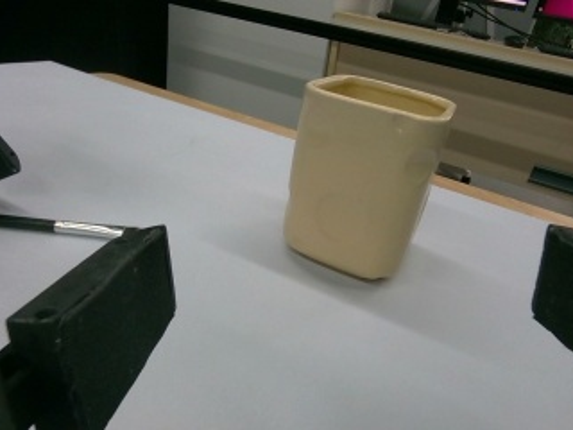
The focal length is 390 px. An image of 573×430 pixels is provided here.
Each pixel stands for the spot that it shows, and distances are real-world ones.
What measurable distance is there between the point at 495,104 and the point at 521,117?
0.308 feet

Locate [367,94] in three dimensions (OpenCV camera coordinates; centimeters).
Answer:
(5.7, -8.4, 26.6)

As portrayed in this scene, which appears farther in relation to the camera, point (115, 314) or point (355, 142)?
point (355, 142)

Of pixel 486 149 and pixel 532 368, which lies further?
pixel 486 149

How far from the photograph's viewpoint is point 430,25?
1.458 metres

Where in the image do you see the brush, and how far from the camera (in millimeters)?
[29,223], 248 millimeters

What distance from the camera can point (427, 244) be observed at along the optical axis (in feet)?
0.969

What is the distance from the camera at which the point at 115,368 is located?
69mm

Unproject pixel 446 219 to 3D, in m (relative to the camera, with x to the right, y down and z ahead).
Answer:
(0.144, 0.004, 0.337)

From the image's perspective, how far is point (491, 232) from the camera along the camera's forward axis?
1.075 feet

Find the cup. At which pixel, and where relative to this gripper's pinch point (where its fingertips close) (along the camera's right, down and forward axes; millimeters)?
[367,180], offset (26, -25, 96)

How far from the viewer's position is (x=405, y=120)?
18.8 centimetres

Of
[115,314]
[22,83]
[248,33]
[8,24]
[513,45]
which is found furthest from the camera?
[248,33]

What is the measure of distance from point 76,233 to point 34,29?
144.9cm

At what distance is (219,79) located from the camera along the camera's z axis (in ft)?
5.676

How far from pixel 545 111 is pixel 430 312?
1252 mm

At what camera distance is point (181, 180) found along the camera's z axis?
1.104ft

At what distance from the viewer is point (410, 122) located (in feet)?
0.616

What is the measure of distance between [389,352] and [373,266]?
5.4cm
